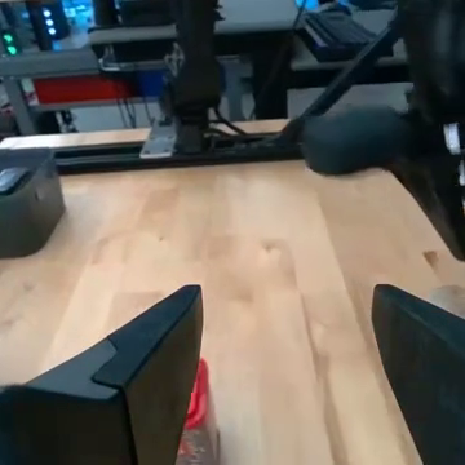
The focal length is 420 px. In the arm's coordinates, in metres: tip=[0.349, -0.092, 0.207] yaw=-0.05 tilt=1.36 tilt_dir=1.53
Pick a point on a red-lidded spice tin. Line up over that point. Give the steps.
Red-lidded spice tin: pixel (200, 412)
Spot straight below the gripper: below the picture
Error right in the picture ≈ -0.041 m
Error up in the picture ≈ 0.062 m
Picture right, in the arm's axes = (cos(yaw), sin(yaw)) = (cos(-0.05), sin(-0.05)) = (0.999, -0.050)
Picture up, in the arm's axes = (-sin(yaw), cos(yaw)) = (0.050, 0.999)
Move = error right × picture right + error up × picture up = -0.041 × (0.999, -0.050) + 0.062 × (0.050, 0.999) = (-0.038, 0.064) m
Target = tip + move = (0.349, -0.092) + (-0.038, 0.064) = (0.311, -0.028) m
Distance to move = √((-0.038)² + 0.064²) = 0.074 m
Already lined up (within 0.02 m)? 0.074 ≥ 0.02, so no
